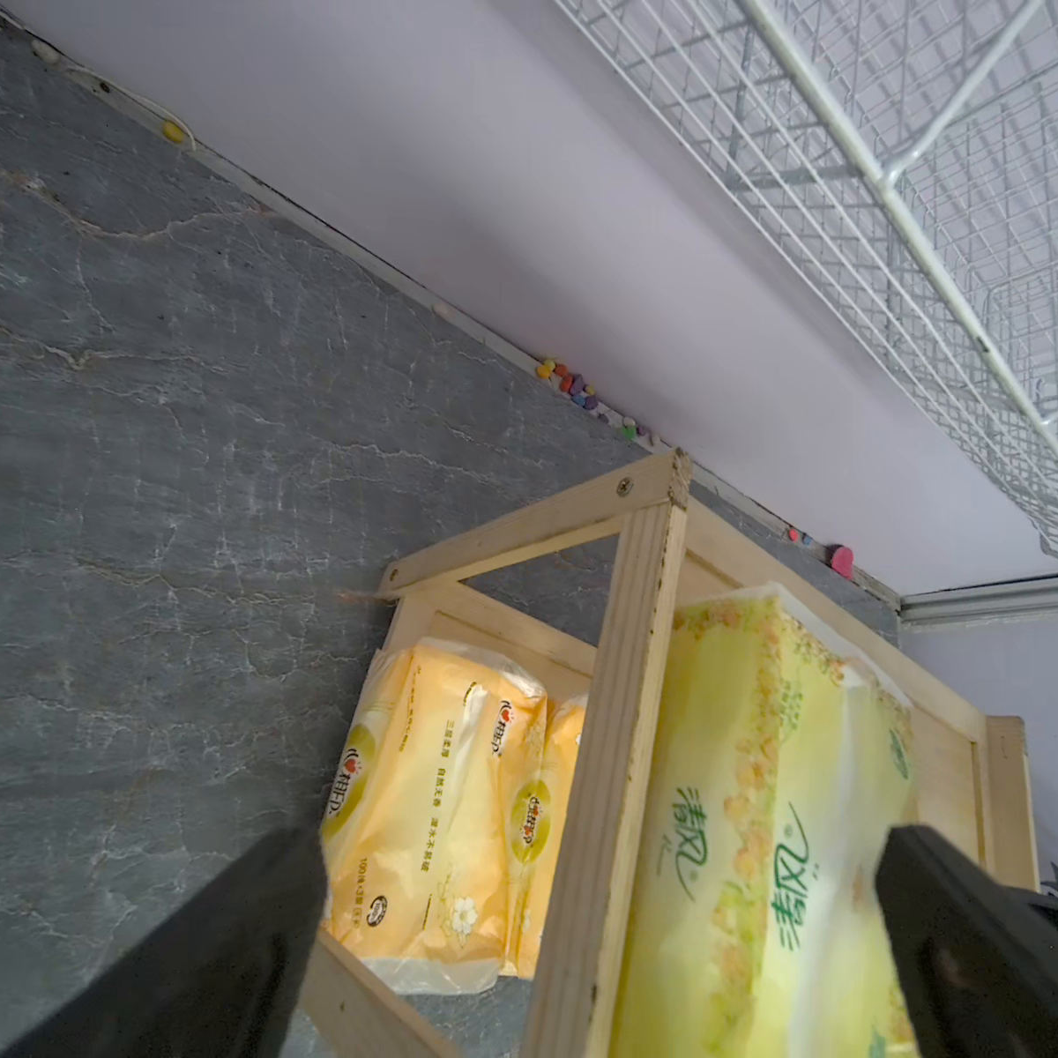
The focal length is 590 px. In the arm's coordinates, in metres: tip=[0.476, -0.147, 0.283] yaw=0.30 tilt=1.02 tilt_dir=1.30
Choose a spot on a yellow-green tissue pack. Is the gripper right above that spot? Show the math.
Yellow-green tissue pack: at (779, 784)
Where the gripper would land: (225, 778)
Error right in the picture ~ 0.074 m
Error up in the picture ~ 0.006 m
Picture right, in the arm's axes = (cos(yaw), sin(yaw)) = (cos(0.30), sin(0.30)) = (0.955, 0.296)
Picture up, in the arm's axes = (-sin(yaw), cos(yaw)) = (-0.296, 0.955)
Move = error right * picture right + error up * picture up = 0.074 * (0.955, 0.296) + 0.006 * (-0.296, 0.955) = (0.069, 0.028) m
Target = tip + move = (0.476, -0.147) + (0.069, 0.028) = (0.545, -0.119) m
Distance to move = sqrt(0.069**2 + 0.028**2) = 0.074 m
Lined up (within 0.02 m)? 0.074 >= 0.02, so no
